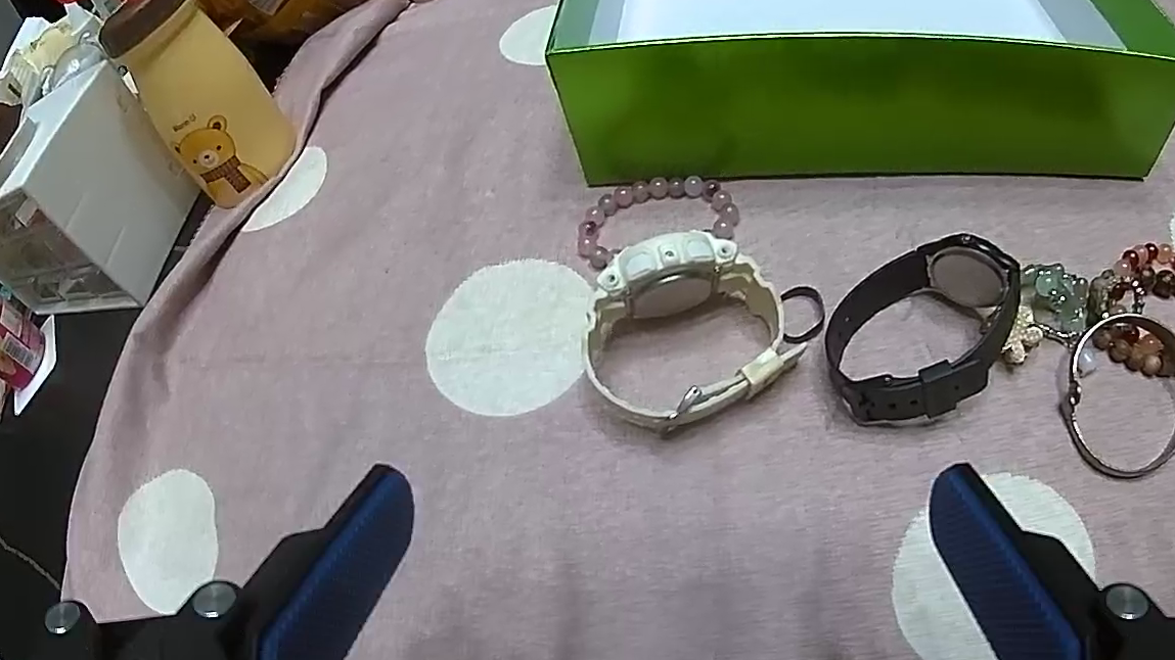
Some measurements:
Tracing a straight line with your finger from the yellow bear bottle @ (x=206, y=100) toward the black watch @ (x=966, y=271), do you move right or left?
right
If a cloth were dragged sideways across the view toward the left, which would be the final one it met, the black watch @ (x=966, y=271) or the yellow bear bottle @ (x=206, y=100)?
the yellow bear bottle
